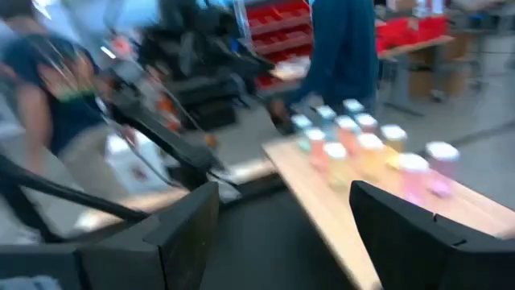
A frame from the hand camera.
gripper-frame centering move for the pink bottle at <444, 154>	right 20.6 centimeters, down 5.9 centimeters
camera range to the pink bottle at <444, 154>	30.1 centimeters
